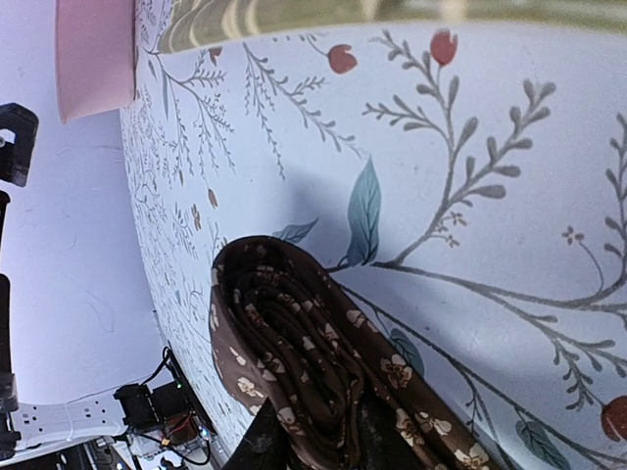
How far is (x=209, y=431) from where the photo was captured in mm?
488

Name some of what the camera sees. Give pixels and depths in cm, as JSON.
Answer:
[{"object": "coiled layers", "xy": [294, 334], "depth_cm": 8.8}]

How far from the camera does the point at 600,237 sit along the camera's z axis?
0.126 ft

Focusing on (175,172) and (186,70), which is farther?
(175,172)

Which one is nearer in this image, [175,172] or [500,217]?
[500,217]

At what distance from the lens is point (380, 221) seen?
77mm

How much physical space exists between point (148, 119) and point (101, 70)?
0.09 meters

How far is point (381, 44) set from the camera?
0.203 ft

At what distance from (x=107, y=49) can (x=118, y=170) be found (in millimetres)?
335

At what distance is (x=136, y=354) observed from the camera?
27.26 inches

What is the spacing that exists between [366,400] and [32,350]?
2.591ft

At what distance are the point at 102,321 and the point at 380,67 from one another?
763 millimetres

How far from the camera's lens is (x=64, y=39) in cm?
21.7

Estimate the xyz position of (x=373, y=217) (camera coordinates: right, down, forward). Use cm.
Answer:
(1.4, -0.3, 7.8)

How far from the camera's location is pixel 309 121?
0.289 feet

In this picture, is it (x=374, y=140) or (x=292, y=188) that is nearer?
(x=374, y=140)

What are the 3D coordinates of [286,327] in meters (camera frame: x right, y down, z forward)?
(-0.008, 0.026, 0.089)

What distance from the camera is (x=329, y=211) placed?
0.09m
